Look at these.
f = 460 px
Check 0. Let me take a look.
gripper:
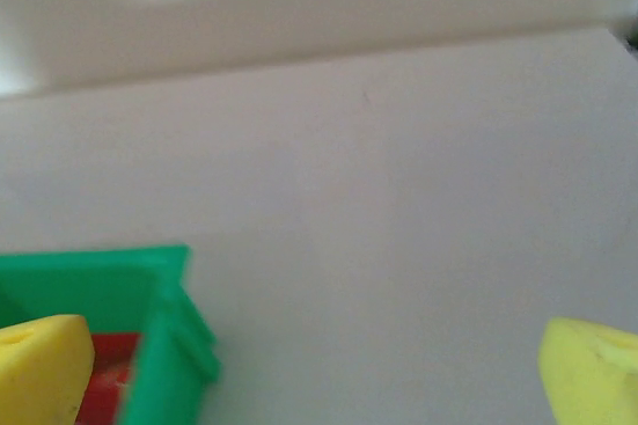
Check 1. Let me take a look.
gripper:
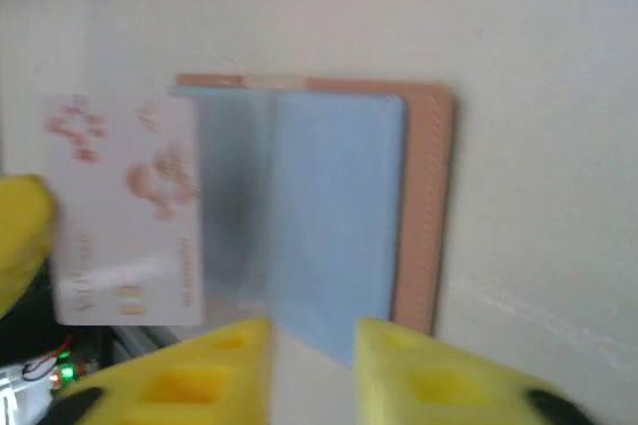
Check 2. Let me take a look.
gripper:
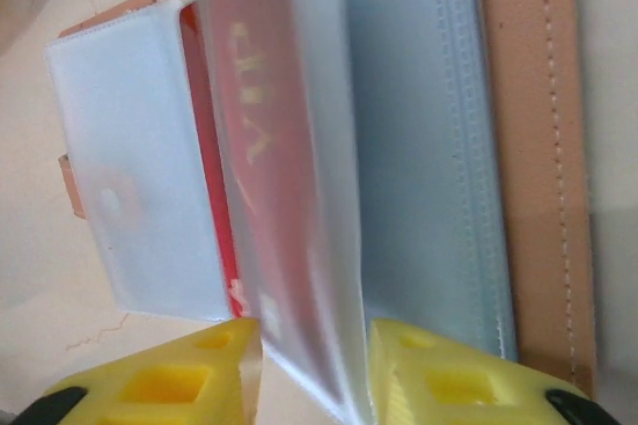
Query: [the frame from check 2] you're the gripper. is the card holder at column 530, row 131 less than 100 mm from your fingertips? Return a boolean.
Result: True
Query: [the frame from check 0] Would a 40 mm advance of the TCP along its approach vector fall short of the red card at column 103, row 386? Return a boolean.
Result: True
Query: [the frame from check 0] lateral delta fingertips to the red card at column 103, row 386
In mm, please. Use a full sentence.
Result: The left/right gap between the gripper fingers and the red card at column 103, row 386 measures 112 mm left.
